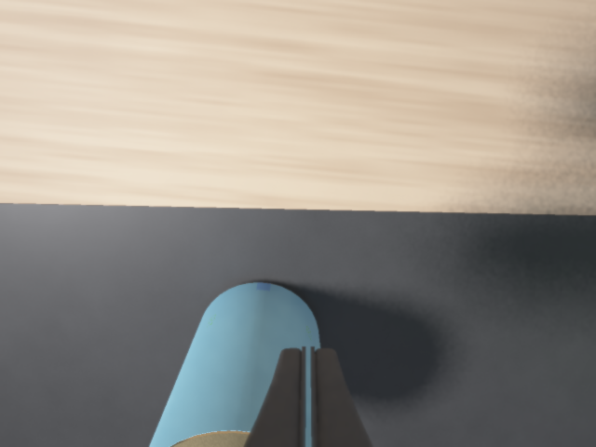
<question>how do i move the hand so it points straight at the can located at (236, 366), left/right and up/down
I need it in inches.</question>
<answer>left 1.0 inches / down 1.5 inches</answer>
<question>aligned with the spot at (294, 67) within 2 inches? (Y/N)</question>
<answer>N</answer>
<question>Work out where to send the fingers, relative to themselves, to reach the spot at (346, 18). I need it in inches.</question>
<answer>right 0.7 inches / up 3.6 inches / forward 5.6 inches</answer>
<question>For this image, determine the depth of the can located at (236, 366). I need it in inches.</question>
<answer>6.6 inches</answer>
